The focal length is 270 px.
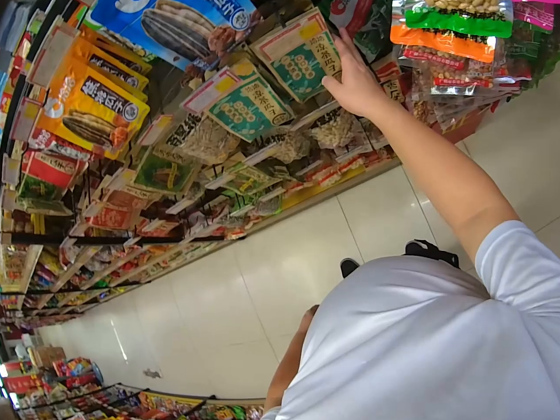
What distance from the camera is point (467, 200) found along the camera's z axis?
289 mm

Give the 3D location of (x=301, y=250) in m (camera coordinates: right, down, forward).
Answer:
(0.123, 0.242, 1.600)

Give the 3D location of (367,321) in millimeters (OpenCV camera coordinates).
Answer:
(108, 148, 316)

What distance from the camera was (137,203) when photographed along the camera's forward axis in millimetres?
744

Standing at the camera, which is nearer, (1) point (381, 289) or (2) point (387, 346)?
(2) point (387, 346)

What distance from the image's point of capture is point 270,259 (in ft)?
5.529

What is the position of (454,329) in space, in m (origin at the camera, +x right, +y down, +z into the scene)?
(0.166, 0.123, 0.206)

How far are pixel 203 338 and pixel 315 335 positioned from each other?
2.158 metres

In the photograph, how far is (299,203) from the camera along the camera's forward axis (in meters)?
1.554

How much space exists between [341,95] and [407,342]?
0.368 metres

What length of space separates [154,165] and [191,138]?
124 mm

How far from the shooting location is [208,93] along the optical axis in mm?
377

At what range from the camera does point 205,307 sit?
6.518 ft

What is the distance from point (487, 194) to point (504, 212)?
3.8cm

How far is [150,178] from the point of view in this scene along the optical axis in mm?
628

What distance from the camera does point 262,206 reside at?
47.66 inches

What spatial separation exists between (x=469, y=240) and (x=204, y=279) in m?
1.913

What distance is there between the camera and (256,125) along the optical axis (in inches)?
21.88

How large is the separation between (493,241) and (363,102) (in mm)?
278
